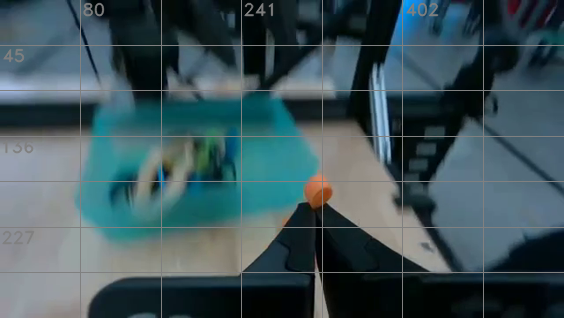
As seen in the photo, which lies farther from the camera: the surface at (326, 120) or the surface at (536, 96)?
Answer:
The surface at (536, 96)
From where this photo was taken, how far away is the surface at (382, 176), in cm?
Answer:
42.3 centimeters
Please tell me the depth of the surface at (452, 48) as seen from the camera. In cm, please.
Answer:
332.2 centimeters
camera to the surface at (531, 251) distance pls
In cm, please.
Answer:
64.6 centimeters
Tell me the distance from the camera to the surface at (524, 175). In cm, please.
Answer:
175.5 centimeters
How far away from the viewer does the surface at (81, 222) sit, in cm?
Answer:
32.3 centimeters
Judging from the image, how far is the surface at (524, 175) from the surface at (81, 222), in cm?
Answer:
223.8 centimeters
